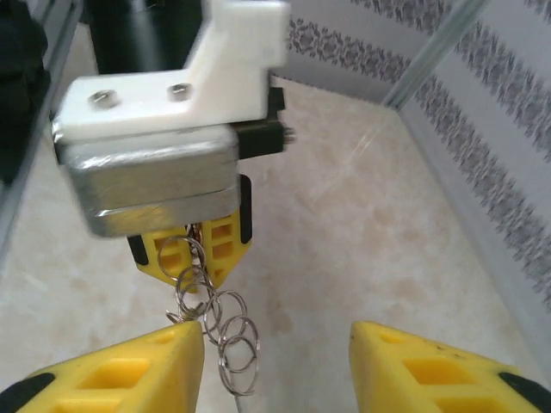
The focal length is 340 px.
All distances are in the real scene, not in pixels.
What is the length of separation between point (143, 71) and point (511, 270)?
0.686 m

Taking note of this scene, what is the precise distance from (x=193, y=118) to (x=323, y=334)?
371 mm

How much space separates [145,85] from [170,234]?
81 mm

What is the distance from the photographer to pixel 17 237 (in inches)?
13.11

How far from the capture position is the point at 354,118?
0.745 metres

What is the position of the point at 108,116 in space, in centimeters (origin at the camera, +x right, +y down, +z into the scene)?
(-3.8, -2.1, 7.7)

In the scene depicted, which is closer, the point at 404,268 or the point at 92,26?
the point at 92,26

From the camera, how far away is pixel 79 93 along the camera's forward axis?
0.084 m

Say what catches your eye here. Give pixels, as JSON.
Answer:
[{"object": "rings", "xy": [229, 337]}]

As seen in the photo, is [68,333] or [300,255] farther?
[300,255]

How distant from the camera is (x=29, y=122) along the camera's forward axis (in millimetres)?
403

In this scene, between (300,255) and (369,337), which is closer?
(369,337)

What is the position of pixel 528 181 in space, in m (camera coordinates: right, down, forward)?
(0.449, -0.052, 0.596)

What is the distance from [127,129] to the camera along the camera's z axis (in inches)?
3.07

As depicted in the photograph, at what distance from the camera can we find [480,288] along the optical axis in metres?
0.570

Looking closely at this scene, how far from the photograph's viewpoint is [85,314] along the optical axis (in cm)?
31.7

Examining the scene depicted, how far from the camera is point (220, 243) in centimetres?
16.8

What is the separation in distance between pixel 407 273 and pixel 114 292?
1.346 ft
